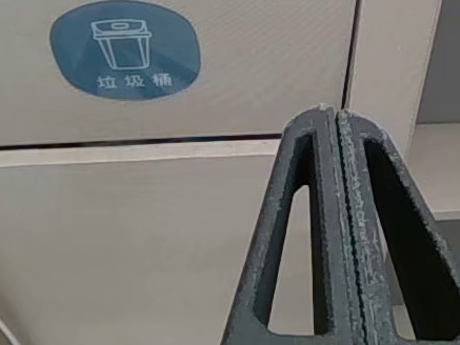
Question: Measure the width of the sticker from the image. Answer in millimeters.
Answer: 99

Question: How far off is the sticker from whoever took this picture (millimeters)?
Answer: 464

